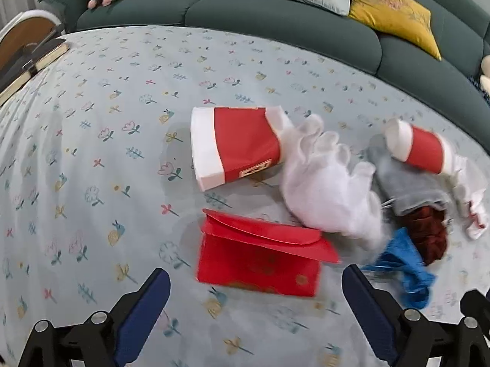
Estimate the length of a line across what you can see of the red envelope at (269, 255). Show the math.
Actual size ≈ 9.0 cm
Edge pixels: (200, 245), (321, 263)
Apparent size = sqrt((321 - 200)^2 + (263 - 245)^2) = 122 px
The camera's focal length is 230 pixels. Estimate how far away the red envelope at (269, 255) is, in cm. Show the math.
Distance from the camera = focal length * actual size / apparent size = 230 * 9.0 / 122 = 17.0 cm
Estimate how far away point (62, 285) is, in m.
0.135
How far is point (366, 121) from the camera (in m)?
0.266
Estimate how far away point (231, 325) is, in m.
0.146
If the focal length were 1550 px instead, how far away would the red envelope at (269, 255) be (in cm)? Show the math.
Distance from the camera = focal length * actual size / apparent size = 1550 * 9.0 / 122 = 114.3 cm
